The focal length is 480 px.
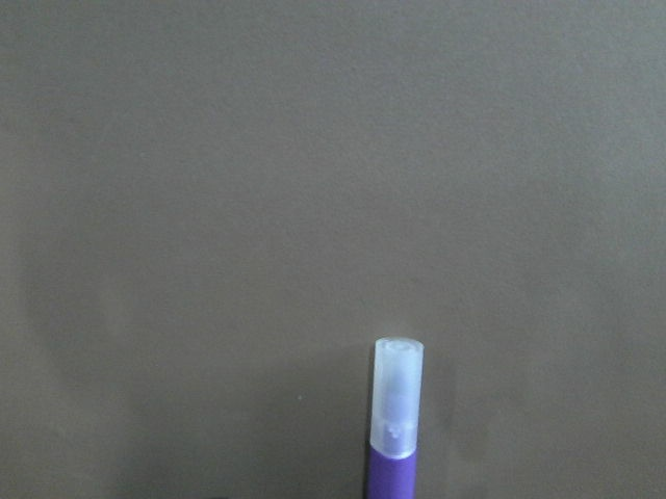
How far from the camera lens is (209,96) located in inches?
6.01

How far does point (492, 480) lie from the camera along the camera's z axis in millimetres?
170

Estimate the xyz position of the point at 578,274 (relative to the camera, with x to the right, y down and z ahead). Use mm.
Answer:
(81, 9, 160)

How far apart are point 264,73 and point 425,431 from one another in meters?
0.132

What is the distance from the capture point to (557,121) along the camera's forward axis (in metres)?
0.154

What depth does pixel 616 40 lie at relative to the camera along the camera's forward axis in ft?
0.493

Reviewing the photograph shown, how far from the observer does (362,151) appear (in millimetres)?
155

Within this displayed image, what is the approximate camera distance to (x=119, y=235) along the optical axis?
0.521 ft

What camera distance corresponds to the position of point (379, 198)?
0.157 metres

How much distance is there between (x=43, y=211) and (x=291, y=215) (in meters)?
0.082

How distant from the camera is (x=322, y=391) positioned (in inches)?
6.54

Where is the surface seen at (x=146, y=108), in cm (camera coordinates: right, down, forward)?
(-6.0, -4.4, 15.3)

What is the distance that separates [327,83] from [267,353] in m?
0.091

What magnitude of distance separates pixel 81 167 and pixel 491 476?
17.5cm

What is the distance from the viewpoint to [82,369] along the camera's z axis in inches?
6.49

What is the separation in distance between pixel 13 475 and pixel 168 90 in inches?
5.75

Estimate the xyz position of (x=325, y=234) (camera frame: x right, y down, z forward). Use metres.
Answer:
(-0.003, -0.004, 0.159)

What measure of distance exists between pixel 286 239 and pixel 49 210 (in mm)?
78
